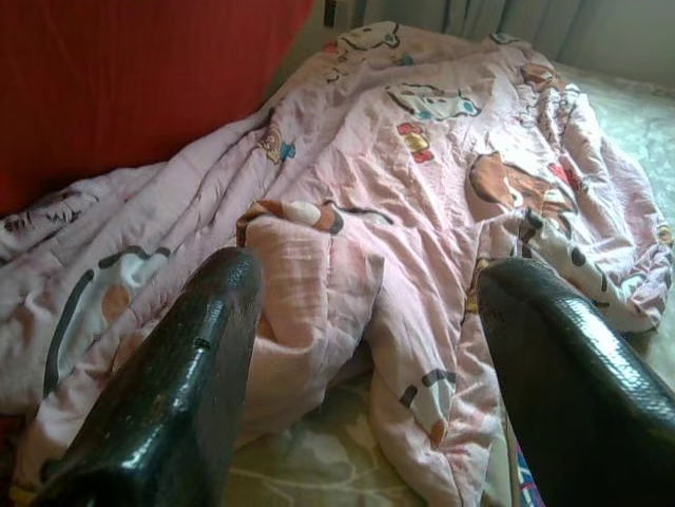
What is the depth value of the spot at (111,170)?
It's roughly 0.520 m from the lens.
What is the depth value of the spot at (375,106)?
It's roughly 0.869 m from the lens.
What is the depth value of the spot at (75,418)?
It's roughly 0.350 m from the lens.
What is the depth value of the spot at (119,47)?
It's roughly 0.394 m from the lens.
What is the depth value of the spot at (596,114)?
It's roughly 1.101 m from the lens.
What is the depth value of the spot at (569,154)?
It's roughly 0.856 m from the lens.
